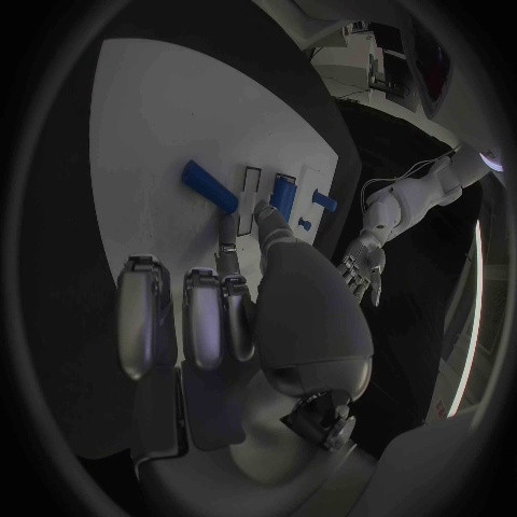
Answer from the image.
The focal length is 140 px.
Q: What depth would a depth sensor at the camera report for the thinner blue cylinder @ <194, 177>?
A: It's roughly 95 mm from the lens.
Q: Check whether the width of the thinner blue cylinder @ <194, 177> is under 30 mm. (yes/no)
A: Yes
